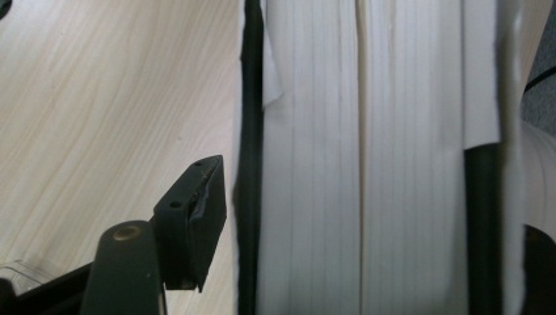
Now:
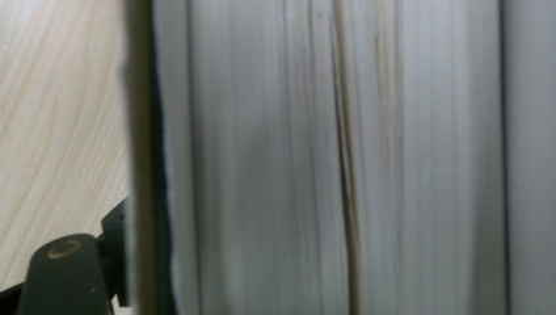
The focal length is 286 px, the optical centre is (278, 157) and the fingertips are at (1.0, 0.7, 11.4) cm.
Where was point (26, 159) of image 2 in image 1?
[66, 132]
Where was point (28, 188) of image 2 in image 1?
[64, 158]
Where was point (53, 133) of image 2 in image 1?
[91, 110]
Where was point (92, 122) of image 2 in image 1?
[126, 103]
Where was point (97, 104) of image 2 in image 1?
[133, 87]
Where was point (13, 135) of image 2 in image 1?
[57, 111]
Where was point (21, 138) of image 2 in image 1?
[64, 114]
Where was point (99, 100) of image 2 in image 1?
[134, 84]
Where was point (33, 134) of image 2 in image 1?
[74, 111]
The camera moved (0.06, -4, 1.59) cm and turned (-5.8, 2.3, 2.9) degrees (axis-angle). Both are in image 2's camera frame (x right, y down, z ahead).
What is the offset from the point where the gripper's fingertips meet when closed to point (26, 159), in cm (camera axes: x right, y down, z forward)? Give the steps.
Same point in image 1: (66, 132)
Lens distortion: small
With the camera's turn undone = (66, 132) rotated by (5.8, -2.3, -2.9) degrees = (43, 113)
Parallax in y = 113 − 159 = -46 px
Pixels from centre = 113 − 157 = -44 px
Depth = (focal length × move down − pixels from centre × move ahead) / parallax = (286 × (-4) − (-44) × 1.59) / (-46) = (-1144 − (-69.96)) / (-46) = -1074.04 / (-46) = 23.3 cm
Right of the camera ≈ -20.8 cm
Down from the camera ≈ 0.1 cm
From the fingertips = (right, down, depth) − fingertips = (-20.8, 0.1, 23.3) − (1.0, 0.7, 11.4) = (-21.8, -0.6, 11.9) cm
If I closed now, would that point be between the fingertips? no
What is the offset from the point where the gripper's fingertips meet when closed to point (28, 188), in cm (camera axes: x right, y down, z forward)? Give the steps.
Same point in image 1: (64, 158)
Lens distortion: small
With the camera's turn undone = (64, 158) rotated by (5.8, -2.3, -2.9) degrees = (44, 140)
Parallax in y = 140 − 188 = -48 px
Pixels from centre = 140 − 157 = -17 px
Depth = (focal length × move down − pixels from centre × move ahead) / parallax = (286 × (-4) − (-17) × 1.59) / (-48) = (-1144 − (-27.03)) / (-48) = -1116.97 / (-48) = 23.3 cm
Right of the camera ≈ -20.7 cm
Down from the camera ≈ 2.5 cm
From the fingertips = (right, down, depth) − fingertips = (-20.7, 2.5, 23.3) − (1.0, 0.7, 11.4) = (-21.7, 1.8, 11.9) cm
If I closed now, would that point be between the fingertips? no
